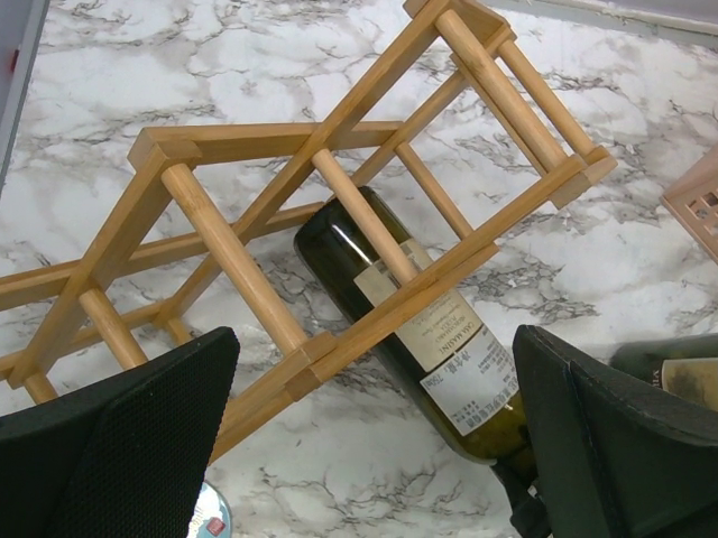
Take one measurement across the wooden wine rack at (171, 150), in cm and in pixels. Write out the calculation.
Actual span ≈ 13.1 cm
Opposite edges: (150, 127), (333, 375)
Span in the image = √((333 - 150)² + (375 - 127)²) = 308 px
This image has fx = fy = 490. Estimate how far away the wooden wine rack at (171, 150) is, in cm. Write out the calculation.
Distance from the camera = focal length · actual span / span in the image = 490 · 13.1 / 308 = 20.8 cm
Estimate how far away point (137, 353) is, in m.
0.25
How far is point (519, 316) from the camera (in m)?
0.46
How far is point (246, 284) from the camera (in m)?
0.20
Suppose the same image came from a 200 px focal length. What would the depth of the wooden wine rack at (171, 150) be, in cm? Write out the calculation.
Distance from the camera = focal length · actual span / span in the image = 200 · 13.1 / 308 = 8.5 cm
